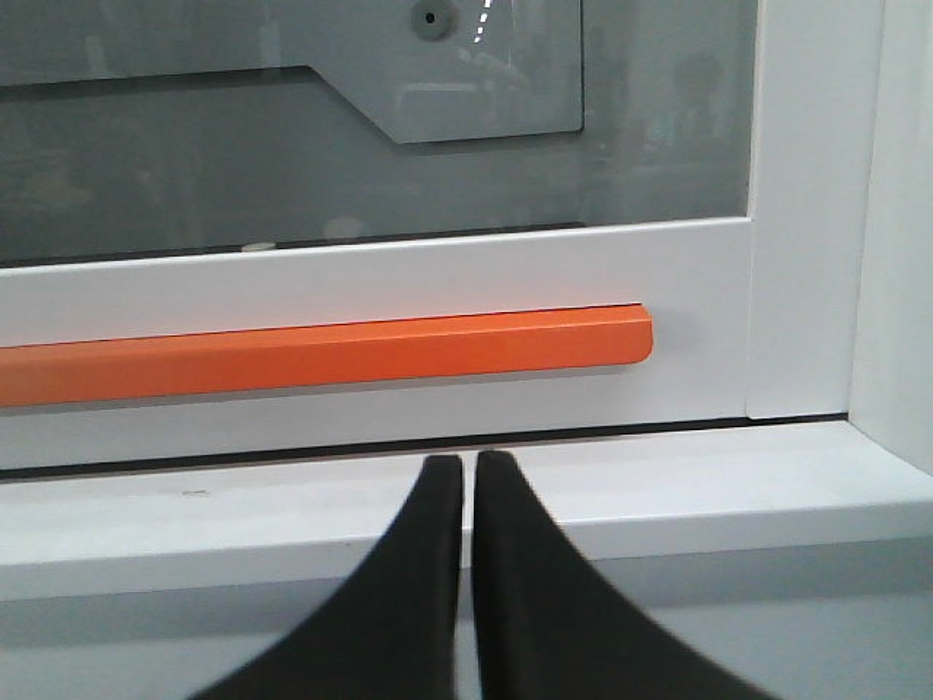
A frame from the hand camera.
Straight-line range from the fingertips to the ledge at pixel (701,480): 244 millimeters.
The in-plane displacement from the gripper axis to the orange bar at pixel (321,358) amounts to 68 millimeters to the left and 62 millimeters down.
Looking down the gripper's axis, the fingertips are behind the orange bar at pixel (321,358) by 204 millimeters.
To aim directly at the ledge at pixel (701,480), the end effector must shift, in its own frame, down.
